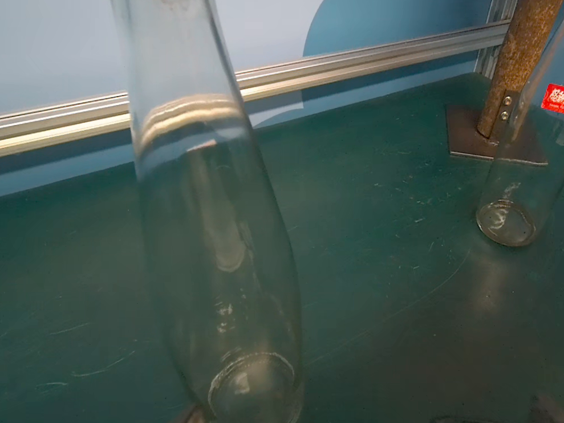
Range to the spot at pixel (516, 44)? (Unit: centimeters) 43.8
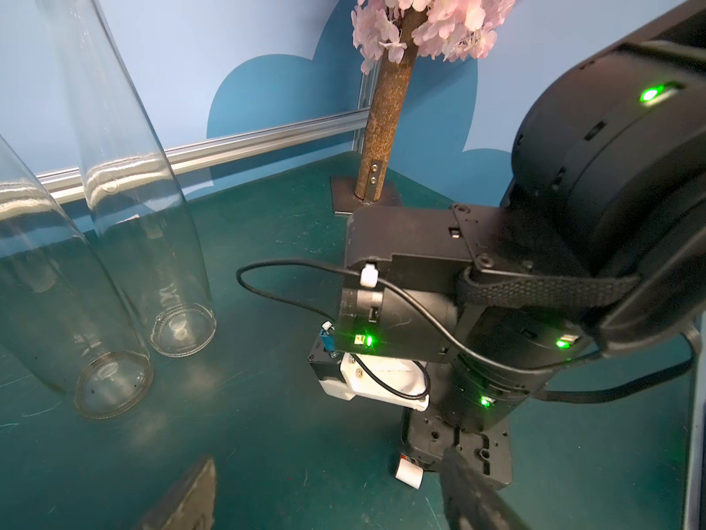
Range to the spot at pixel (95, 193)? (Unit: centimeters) 18.8
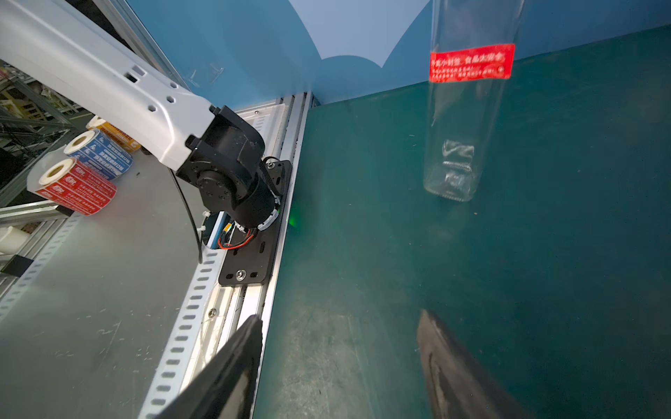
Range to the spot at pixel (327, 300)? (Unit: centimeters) 27.1
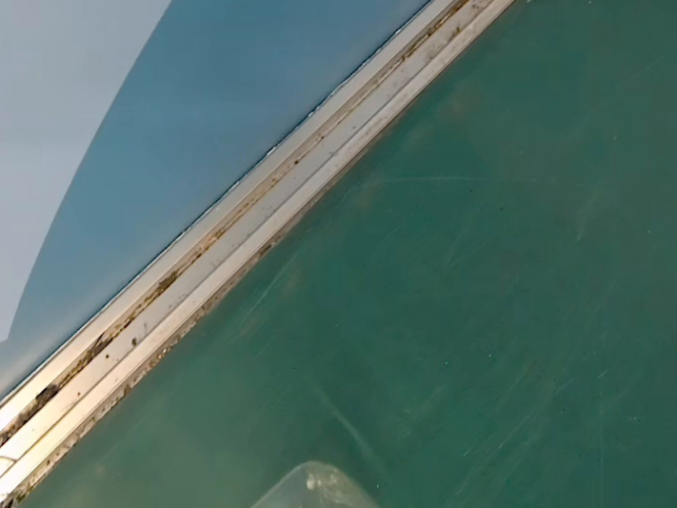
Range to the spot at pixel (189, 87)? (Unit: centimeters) 29.4
